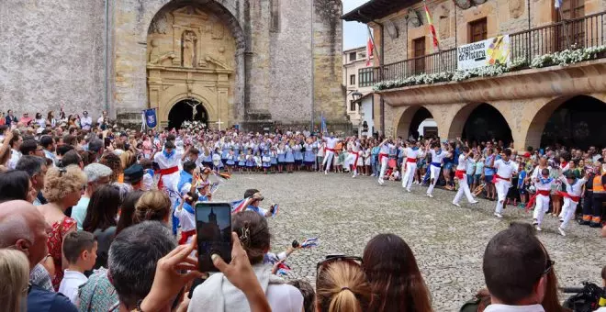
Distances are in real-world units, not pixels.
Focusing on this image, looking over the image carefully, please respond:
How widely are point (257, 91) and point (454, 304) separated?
2720cm

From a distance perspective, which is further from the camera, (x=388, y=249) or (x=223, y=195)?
(x=223, y=195)

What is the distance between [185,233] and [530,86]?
14.0 meters

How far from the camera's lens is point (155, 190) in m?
4.84

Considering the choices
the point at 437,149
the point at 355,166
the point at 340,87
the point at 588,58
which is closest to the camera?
the point at 588,58

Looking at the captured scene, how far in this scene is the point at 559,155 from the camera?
1511 centimetres

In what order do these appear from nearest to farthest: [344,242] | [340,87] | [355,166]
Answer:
[344,242]
[355,166]
[340,87]

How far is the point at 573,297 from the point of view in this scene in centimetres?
381

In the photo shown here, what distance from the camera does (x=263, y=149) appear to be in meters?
27.2

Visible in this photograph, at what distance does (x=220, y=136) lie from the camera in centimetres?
2820

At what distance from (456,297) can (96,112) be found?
84.7ft

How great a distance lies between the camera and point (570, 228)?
1303 cm

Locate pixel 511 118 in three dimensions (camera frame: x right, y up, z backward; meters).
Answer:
(7.40, 1.32, -19.11)

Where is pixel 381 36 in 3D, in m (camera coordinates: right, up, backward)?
(4.03, 6.15, -27.69)

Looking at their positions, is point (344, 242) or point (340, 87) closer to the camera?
point (344, 242)

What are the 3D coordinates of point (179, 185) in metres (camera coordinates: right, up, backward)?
(-2.19, -0.53, -9.58)

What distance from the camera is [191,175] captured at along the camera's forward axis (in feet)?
31.9

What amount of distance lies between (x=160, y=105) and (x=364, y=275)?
30.0 m

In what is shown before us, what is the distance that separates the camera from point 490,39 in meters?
19.0

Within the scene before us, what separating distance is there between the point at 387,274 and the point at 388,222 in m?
9.84

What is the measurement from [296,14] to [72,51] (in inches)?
546

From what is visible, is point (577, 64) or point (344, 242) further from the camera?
point (577, 64)

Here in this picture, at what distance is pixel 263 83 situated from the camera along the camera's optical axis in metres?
33.2
